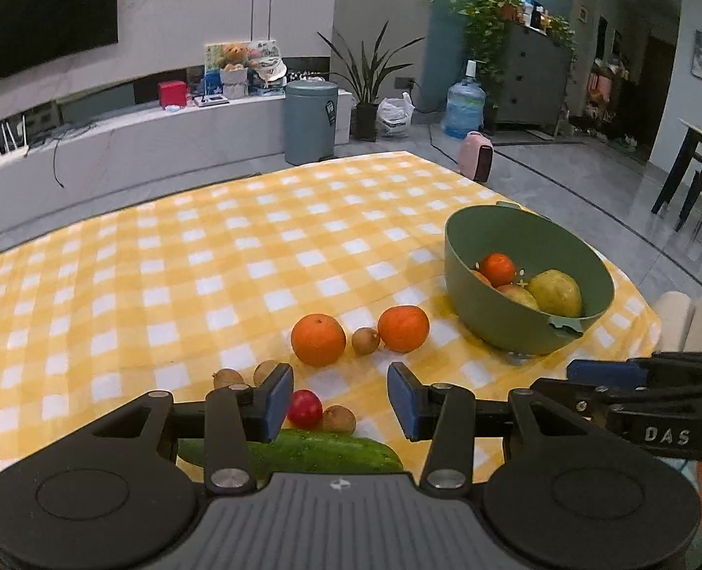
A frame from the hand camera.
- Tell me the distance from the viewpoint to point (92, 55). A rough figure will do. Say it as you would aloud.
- One hundred sixteen centimetres
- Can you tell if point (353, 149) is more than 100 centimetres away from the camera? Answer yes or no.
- Yes
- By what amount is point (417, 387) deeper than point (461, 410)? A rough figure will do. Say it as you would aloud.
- Three centimetres
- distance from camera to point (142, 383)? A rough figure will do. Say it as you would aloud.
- Twenty-seven centimetres
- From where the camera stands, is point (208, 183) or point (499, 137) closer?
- Point (208, 183)
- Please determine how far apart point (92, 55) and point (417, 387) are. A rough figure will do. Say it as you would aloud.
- One hundred ninety-six centimetres
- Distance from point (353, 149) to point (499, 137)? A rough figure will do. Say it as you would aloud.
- One hundred thirty-six centimetres
